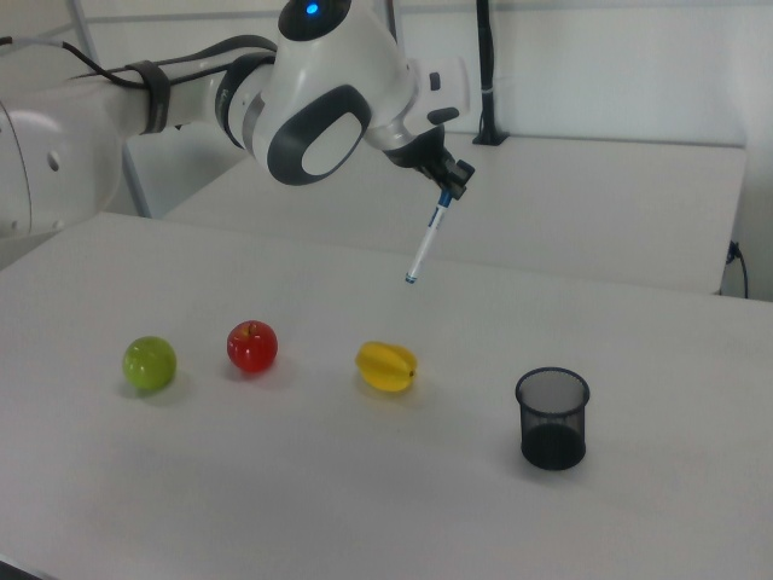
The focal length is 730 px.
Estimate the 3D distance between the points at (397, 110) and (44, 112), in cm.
33.4
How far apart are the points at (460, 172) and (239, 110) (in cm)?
27.0
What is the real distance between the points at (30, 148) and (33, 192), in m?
0.033
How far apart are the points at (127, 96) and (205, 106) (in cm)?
9.6
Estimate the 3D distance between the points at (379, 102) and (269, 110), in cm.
11.2
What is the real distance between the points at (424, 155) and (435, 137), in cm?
2.3
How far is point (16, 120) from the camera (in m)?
0.526
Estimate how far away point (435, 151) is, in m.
0.822
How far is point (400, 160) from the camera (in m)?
0.822
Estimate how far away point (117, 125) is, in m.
0.594
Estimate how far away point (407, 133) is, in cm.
76.6
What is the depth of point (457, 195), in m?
0.940
